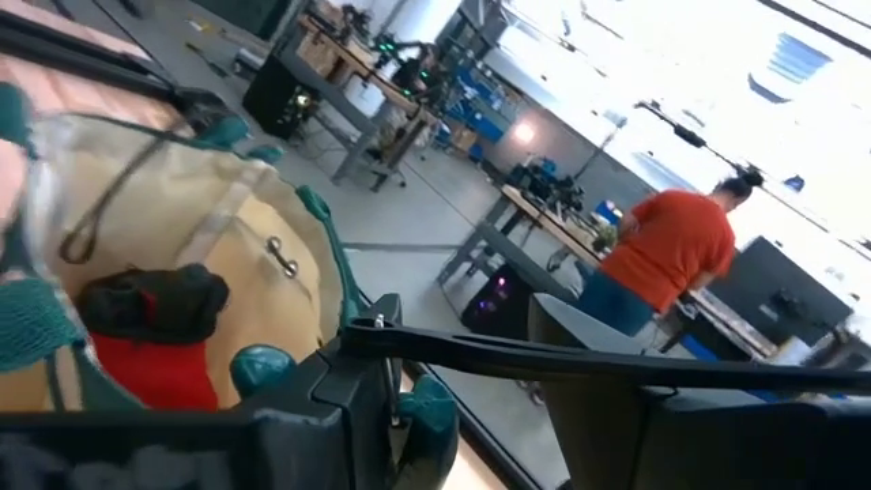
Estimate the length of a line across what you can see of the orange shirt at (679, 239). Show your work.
Real span ~ 60.0 cm
Edges: (641, 295), (708, 199)
Span in pixels = sqrt((708 - 641)**2 + (295 - 199)**2) = 117 px
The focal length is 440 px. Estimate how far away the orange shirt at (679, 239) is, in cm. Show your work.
Depth = focal length * real span / span in pixels = 440 * 60.0 / 117 = 225.6 cm
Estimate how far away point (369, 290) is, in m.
2.487
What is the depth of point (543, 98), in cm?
474.6
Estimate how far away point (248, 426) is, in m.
0.034
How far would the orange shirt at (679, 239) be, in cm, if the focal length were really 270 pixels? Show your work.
Depth = focal length * real span / span in pixels = 270 * 60.0 / 117 = 138.5 cm
